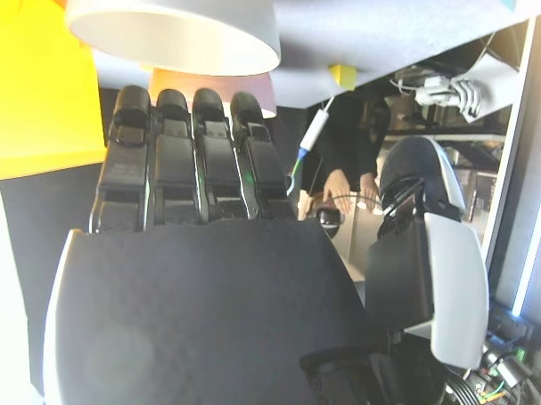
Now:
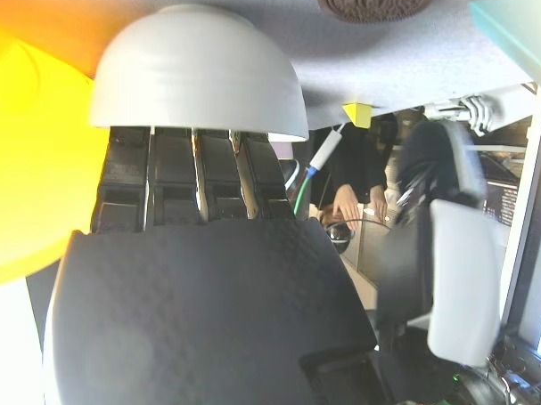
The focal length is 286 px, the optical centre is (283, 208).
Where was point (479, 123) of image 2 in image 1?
[468, 107]
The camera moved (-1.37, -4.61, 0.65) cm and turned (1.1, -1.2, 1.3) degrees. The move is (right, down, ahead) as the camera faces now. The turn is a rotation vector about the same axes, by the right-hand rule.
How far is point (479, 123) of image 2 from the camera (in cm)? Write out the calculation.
Same point in image 1: (468, 107)
Lens distortion: too large to triangulate
Estimated depth ~ 80.0 cm
